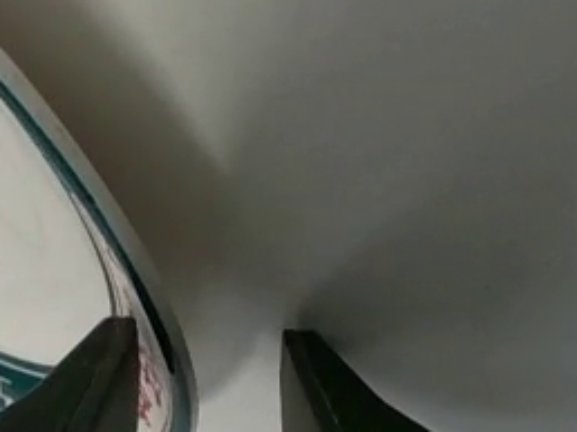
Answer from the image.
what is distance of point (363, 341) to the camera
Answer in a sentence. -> Point (363, 341) has a depth from the camera of 0.132 m.
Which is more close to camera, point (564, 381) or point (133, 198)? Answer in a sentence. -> In this photo, of point (564, 381) and point (133, 198), the one closer to the camera is point (564, 381).
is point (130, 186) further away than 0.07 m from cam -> Yes.
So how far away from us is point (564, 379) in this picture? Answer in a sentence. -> The range from the camera to point (564, 379) is 0.112 m.
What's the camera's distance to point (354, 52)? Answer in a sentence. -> Point (354, 52) appears at a camera distance of 0.093 m.
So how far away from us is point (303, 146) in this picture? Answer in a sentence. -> From where the picture was taken, point (303, 146) is about 0.108 m away.
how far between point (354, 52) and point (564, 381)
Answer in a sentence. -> A straight line from point (354, 52) to point (564, 381) would be 0.051 m long.
